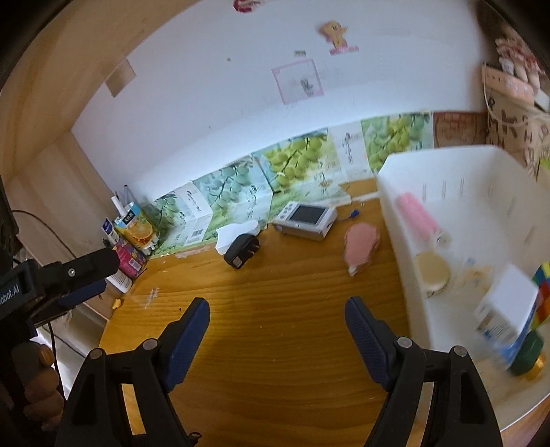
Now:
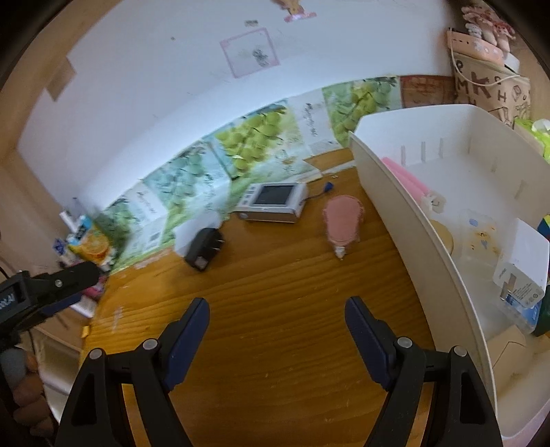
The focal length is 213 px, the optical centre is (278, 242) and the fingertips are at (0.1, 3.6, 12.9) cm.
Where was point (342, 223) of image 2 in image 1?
[358, 247]
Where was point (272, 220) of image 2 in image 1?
[302, 236]
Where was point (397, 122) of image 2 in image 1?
[420, 162]
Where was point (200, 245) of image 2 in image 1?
[239, 247]
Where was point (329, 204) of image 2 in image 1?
[352, 229]
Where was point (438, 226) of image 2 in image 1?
[436, 261]
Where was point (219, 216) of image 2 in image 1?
[258, 225]
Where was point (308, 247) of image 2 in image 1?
[328, 263]
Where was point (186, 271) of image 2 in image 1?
[223, 267]
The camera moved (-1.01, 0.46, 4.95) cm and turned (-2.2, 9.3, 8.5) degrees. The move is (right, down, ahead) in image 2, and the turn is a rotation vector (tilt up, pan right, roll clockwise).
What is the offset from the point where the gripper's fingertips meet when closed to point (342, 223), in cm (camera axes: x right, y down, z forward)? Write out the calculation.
Same point in image 1: (358, 247)
Lens distortion: too large to triangulate
Estimated depth ≈ 22.0 cm
Right of the camera ≈ 6.8 cm
Down from the camera ≈ -2.1 cm
From the fingertips = (right, down, depth) - fingertips = (6.8, -2.1, 22.0) - (0.1, 3.6, 12.9) = (6.7, -5.7, 9.1) cm
Between the fingers? no
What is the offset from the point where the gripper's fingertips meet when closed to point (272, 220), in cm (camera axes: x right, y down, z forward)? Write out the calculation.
Same point in image 1: (302, 236)
Lens distortion: small
Corrected for the turn = (302, 236) rotated by (2.2, -9.3, -8.5) degrees = (266, 227)
Disparity in y = 227 - 220 = 7 px, too small to triangulate
Estimated depth ≈ 27.3 cm
Right of the camera = (x - centre x) × depth / focal length = (272 - 278) × 27.3 / 213 = -0.8 cm
Down from the camera = (y - centre y) × depth / focal length = (220 - 242) × 27.3 / 213 = -2.8 cm
From the fingertips = (right, down, depth) - fingertips = (-0.8, -2.8, 27.3) - (0.1, 3.6, 12.9) = (-0.9, -6.4, 14.4) cm
Between the fingers? no
